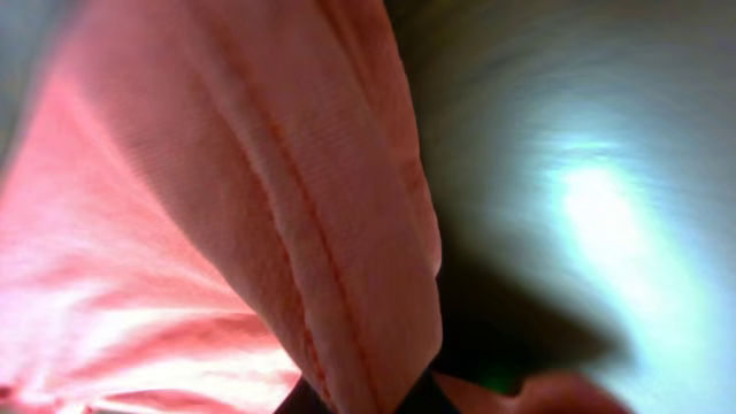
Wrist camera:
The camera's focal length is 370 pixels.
Operator: Are the camera and the spot at (x=710, y=360) separated by more than 15 cm? Answer yes or no.
Robot: no
Operator: Now find how far the spot at (x=704, y=255) is from the spot at (x=593, y=281). [centimetres]
Robot: around 2.1 cm
Operator: need distance the spot at (x=683, y=296) to the spot at (x=607, y=350)
[centimetres]
Robot: around 2.9 cm
